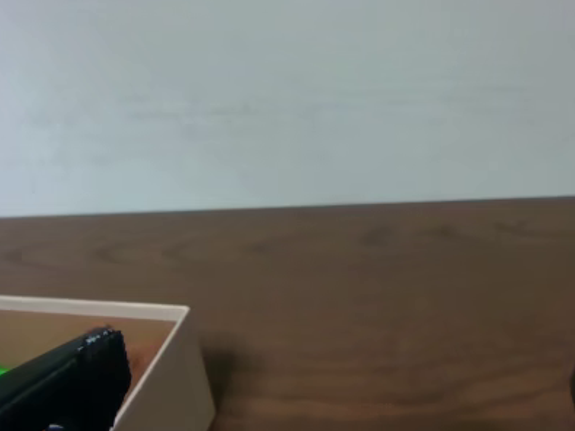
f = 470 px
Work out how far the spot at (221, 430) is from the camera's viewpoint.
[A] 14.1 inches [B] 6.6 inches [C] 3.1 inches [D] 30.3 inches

A

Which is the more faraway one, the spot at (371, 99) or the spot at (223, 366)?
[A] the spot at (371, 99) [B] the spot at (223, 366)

A

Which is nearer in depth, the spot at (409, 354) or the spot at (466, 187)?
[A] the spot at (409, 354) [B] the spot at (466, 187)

A

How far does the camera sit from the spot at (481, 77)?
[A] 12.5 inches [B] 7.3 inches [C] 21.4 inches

C

